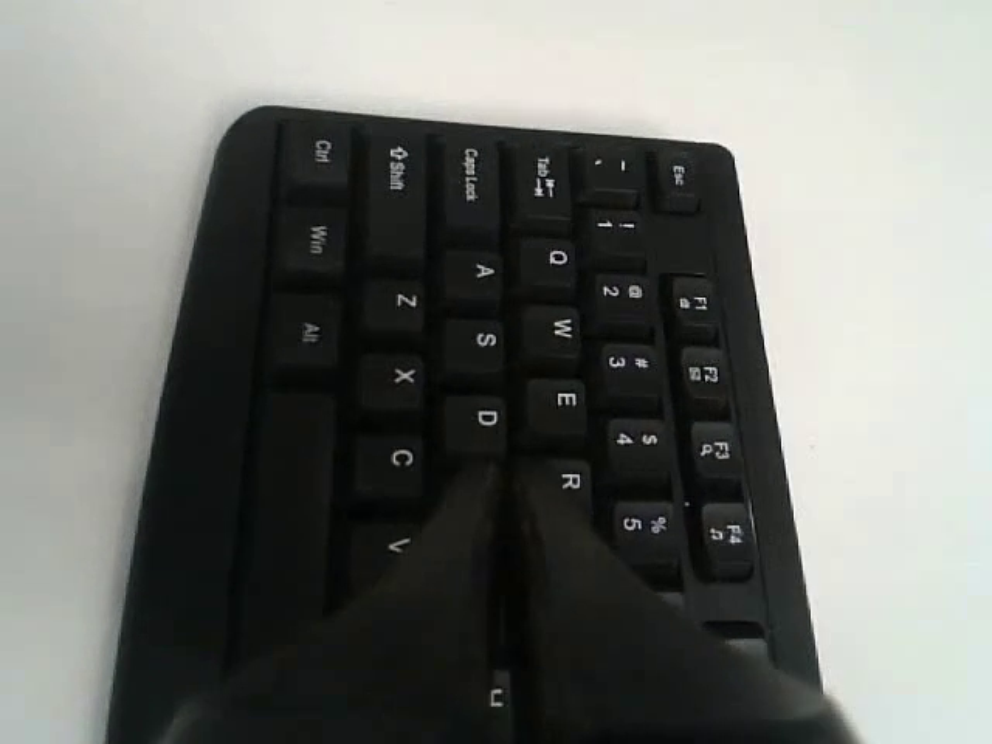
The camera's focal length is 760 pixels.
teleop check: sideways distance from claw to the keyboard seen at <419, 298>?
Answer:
19 millimeters left
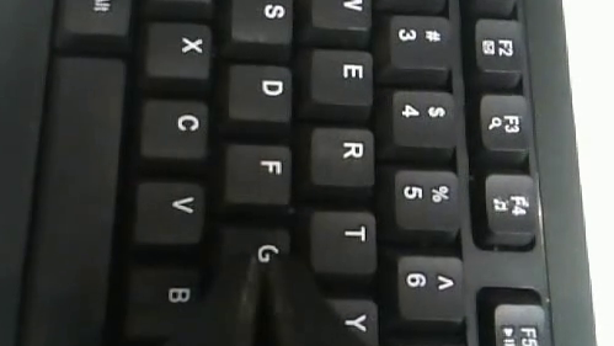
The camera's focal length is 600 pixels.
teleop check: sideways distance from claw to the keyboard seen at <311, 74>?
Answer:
12 millimeters right
